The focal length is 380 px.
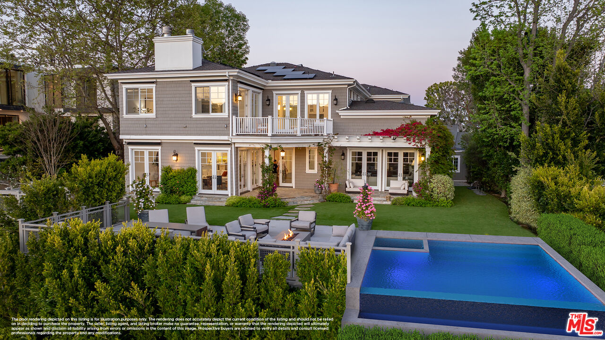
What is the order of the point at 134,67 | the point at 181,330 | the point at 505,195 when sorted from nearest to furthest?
1. the point at 181,330
2. the point at 505,195
3. the point at 134,67

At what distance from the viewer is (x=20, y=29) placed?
69.4 ft

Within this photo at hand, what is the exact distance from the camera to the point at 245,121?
1773cm

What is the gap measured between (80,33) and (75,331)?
19.6 m

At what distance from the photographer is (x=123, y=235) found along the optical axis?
7.93 metres

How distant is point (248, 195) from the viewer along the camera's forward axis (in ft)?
60.6

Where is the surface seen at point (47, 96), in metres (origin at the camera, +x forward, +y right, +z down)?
(26.67, -18.12, -5.21)

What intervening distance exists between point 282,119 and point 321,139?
2178 millimetres

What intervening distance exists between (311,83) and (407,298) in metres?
14.2

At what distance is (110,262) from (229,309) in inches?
114

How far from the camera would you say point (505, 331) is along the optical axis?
19.7 ft

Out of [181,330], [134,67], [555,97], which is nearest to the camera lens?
[181,330]

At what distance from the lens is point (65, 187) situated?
10578mm

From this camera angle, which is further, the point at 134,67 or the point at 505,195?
the point at 134,67

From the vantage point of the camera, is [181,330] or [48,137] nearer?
[181,330]

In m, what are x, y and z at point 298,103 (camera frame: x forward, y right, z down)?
(20.20, -0.19, -3.56)

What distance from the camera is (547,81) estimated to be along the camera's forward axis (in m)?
16.5

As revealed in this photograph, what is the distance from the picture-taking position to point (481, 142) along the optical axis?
2128 cm

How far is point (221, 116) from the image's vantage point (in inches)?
700

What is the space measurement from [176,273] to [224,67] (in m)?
12.5

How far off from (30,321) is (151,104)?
1280 cm

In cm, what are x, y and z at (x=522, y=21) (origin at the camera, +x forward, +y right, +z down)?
(1659, 975, -654)

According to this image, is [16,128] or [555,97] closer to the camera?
[555,97]
